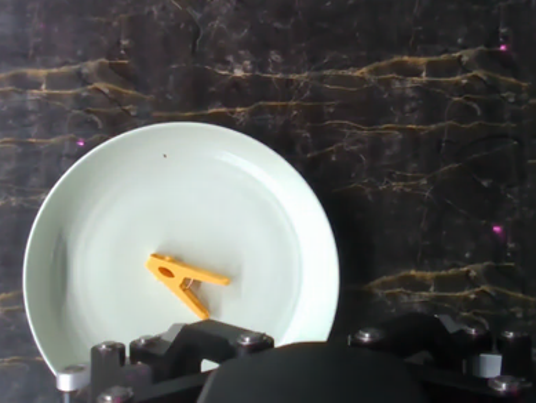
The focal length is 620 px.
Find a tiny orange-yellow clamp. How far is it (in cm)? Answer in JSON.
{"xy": [175, 273], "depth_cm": 40.8}
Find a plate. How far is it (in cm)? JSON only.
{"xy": [182, 191], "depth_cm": 41.7}
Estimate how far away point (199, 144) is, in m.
0.41
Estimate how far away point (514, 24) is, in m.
0.43
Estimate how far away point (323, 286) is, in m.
0.41
